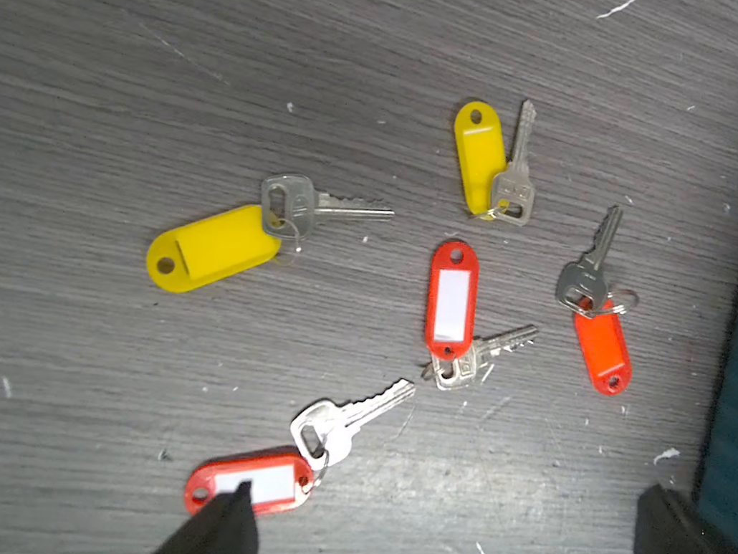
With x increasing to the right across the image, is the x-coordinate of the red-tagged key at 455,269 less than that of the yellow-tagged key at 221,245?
no
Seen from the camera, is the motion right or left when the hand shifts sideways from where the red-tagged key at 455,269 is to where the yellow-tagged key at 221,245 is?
left
